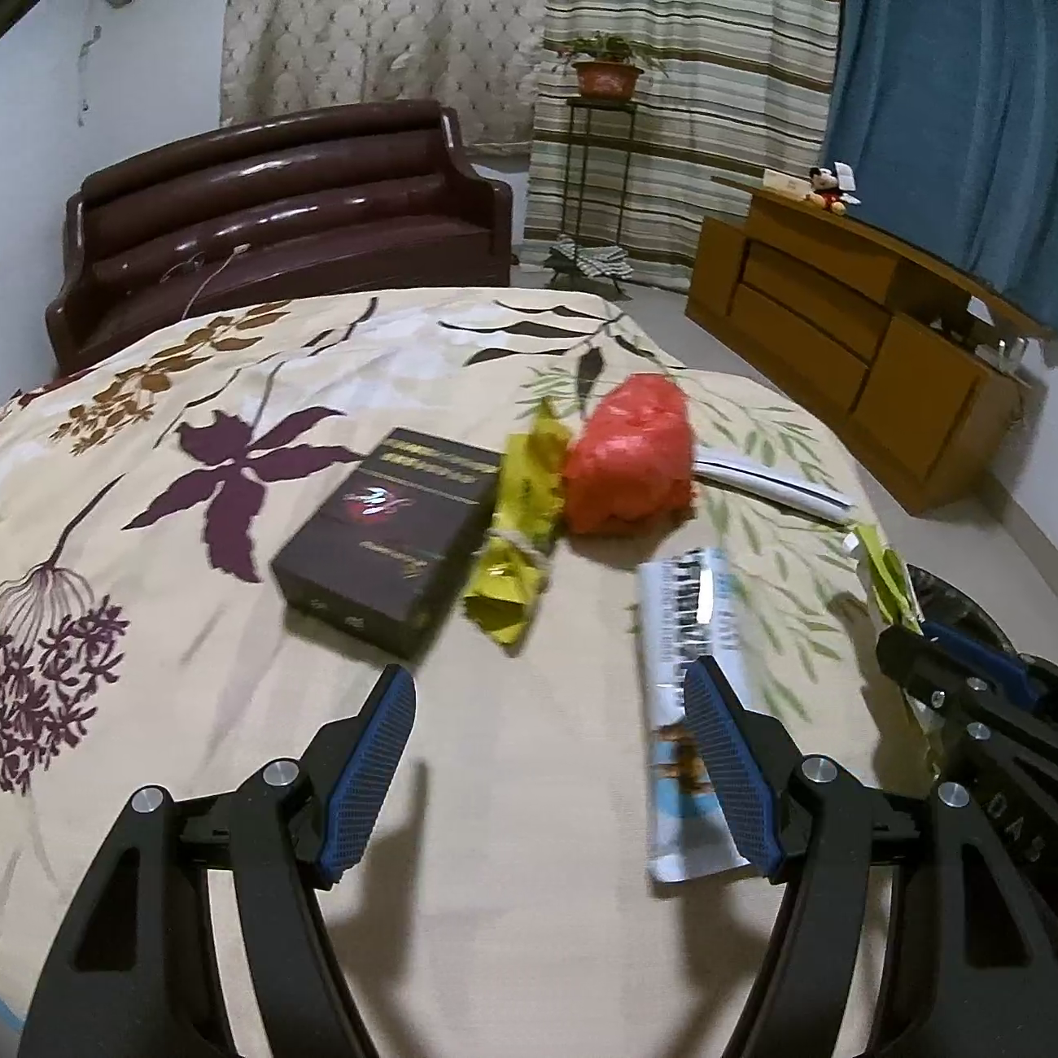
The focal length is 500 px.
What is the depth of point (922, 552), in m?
1.08
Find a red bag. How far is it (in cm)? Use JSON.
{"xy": [629, 465], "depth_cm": 18.0}
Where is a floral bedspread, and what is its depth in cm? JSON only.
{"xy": [168, 490], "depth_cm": 19.9}
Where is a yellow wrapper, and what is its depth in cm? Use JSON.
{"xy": [507, 582], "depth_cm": 16.6}
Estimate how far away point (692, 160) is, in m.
1.72
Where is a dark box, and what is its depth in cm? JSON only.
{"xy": [376, 563], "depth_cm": 15.4}
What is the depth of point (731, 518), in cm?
21.2
